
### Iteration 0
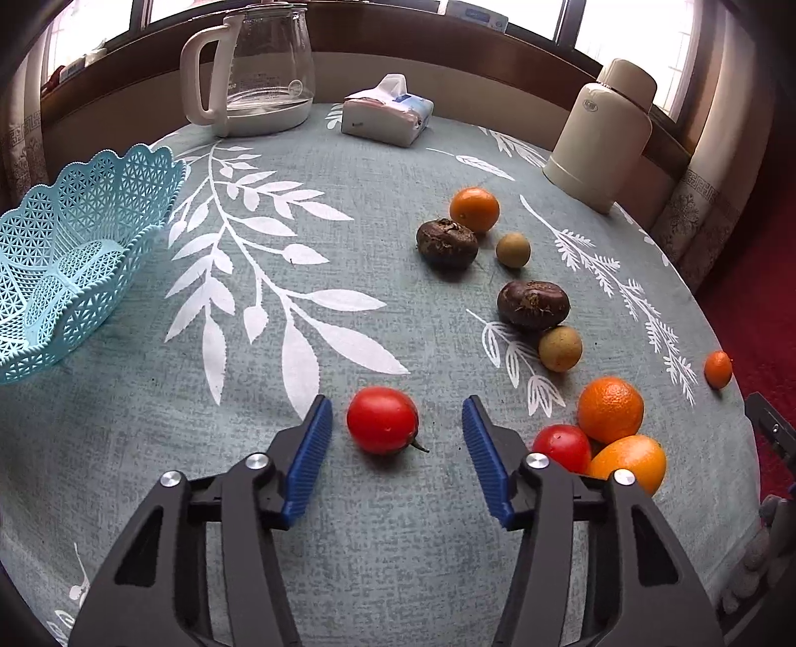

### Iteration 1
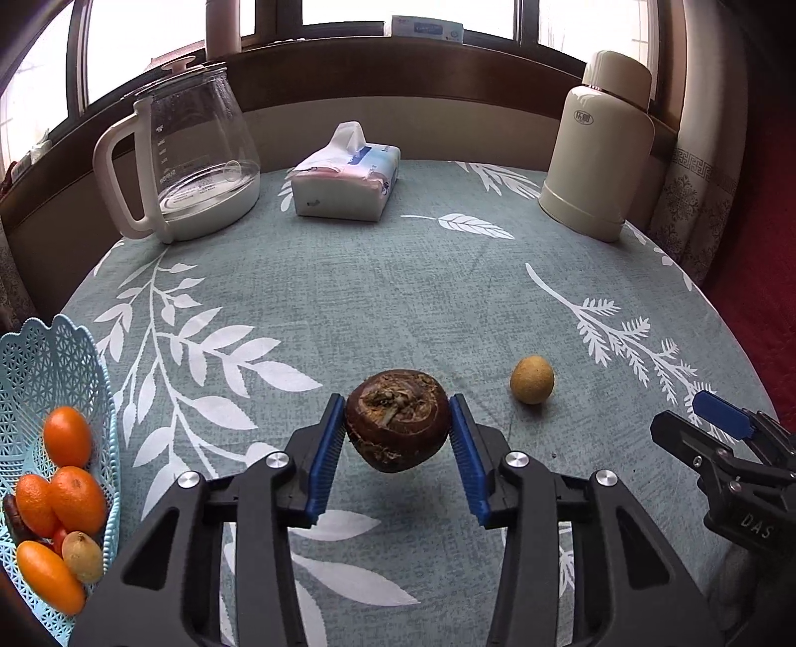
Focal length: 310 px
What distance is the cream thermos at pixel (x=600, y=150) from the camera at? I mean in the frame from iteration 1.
0.243 metres.
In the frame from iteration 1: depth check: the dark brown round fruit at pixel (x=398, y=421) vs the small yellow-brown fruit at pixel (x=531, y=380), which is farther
The small yellow-brown fruit.
